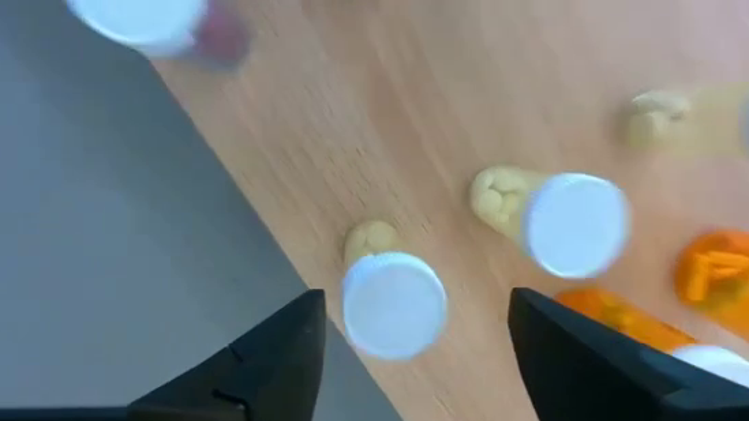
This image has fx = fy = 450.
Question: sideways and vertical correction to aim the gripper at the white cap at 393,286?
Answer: 0.9 cm to the left / 0.7 cm up

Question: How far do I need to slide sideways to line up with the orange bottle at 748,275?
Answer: 12.6 cm to the right

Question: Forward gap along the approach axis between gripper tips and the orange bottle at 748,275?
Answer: 5.5 cm

